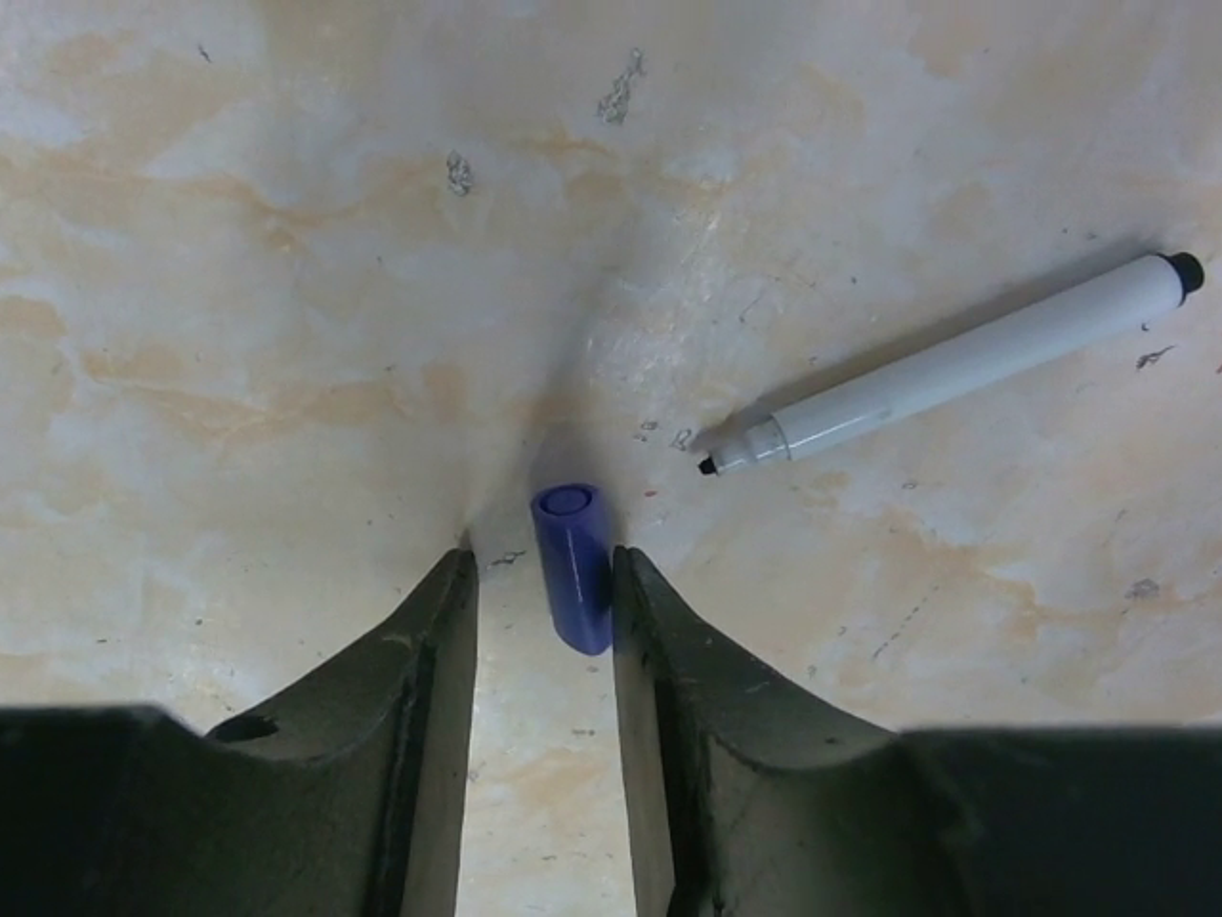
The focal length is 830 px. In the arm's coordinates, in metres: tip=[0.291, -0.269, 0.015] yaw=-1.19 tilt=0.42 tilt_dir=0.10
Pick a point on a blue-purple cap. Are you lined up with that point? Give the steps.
Blue-purple cap: pixel (568, 507)
Going straight down, the gripper lands at: (544, 565)
Error right in the picture ≈ 0.003 m
Error up in the picture ≈ 0.014 m
Picture right, in the arm's axes = (cos(yaw), sin(yaw)) = (cos(-1.19), sin(-1.19)) = (0.372, -0.928)
Picture up, in the arm's axes = (-sin(yaw), cos(yaw)) = (0.928, 0.372)
Move = error right × picture right + error up × picture up = 0.003 × (0.372, -0.928) + 0.014 × (0.928, 0.372) = (0.014, 0.002) m
Target = tip + move = (0.291, -0.269) + (0.014, 0.002) = (0.305, -0.267) m
Length of the move = √(0.014² + 0.002²) = 0.014 m
Lined up (within 0.02 m)? 0.014 < 0.02, so yes
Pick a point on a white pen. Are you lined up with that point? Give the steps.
White pen: pixel (1146, 287)
Going straight down, the gripper lands at: (544, 565)
Error right in the picture ≈ 0.096 m
Error up in the picture ≈ 0.050 m
Picture right, in the arm's axes = (cos(yaw), sin(yaw)) = (cos(-1.19), sin(-1.19)) = (0.372, -0.928)
Picture up, in the arm's axes = (-sin(yaw), cos(yaw)) = (0.928, 0.372)
Move = error right × picture right + error up × picture up = 0.096 × (0.372, -0.928) + 0.050 × (0.928, 0.372) = (0.082, -0.070) m
Target = tip + move = (0.291, -0.269) + (0.082, -0.070) = (0.373, -0.339) m
Length of the move = √(0.082² + (-0.070)²) = 0.108 m
Lined up (within 0.02 m)? 0.108 ≥ 0.02, so no
